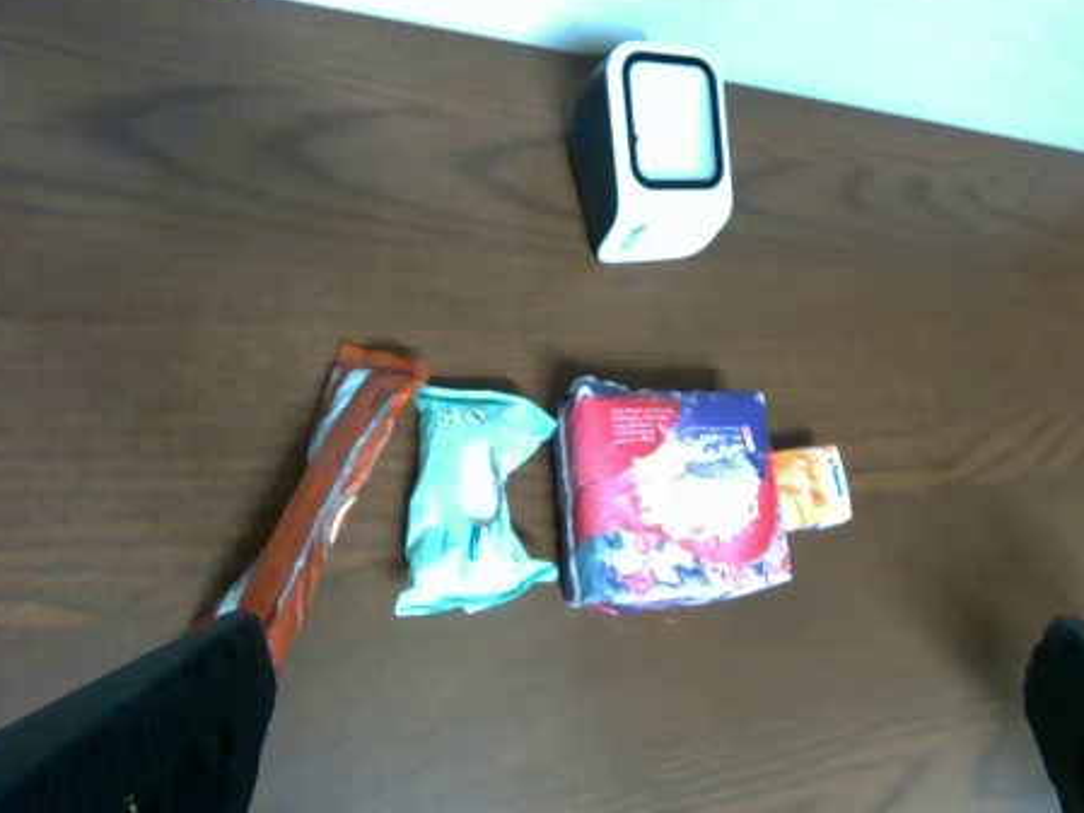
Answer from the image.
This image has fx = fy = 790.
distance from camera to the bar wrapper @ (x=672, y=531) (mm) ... 430
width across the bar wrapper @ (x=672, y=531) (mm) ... 126
